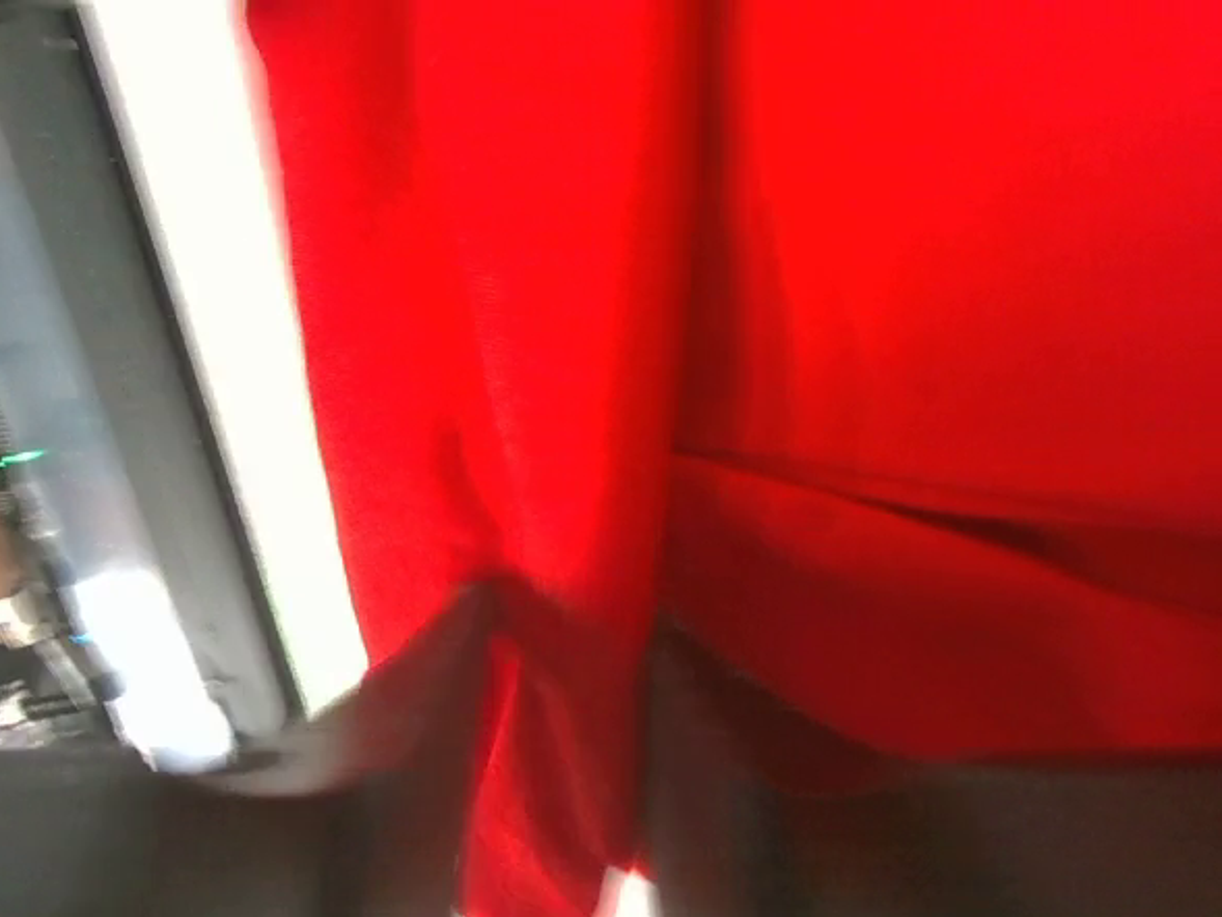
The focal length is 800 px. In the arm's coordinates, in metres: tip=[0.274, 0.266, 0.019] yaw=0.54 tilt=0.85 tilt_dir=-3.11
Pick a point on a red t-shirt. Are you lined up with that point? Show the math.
Red t-shirt: at (891, 312)
Going straight down, the gripper lands at: (584, 577)
Error right in the picture: about 0.051 m
Error up in the picture: about 0.062 m
Picture right, in the arm's axes = (cos(yaw), sin(yaw)) = (cos(0.54), sin(0.54)) = (0.858, 0.514)
Picture up, in the arm's axes = (-sin(yaw), cos(yaw)) = (-0.514, 0.858)
Move = error right * picture right + error up * picture up = 0.051 * (0.858, 0.514) + 0.062 * (-0.514, 0.858) = (0.012, 0.079) m
Target = tip + move = (0.274, 0.266) + (0.012, 0.079) = (0.286, 0.345) m
Length of the move = sqrt(0.012^2 + 0.079^2) = 0.080 m
Lined up (within 0.02 m)? 0.080 >= 0.02, so no
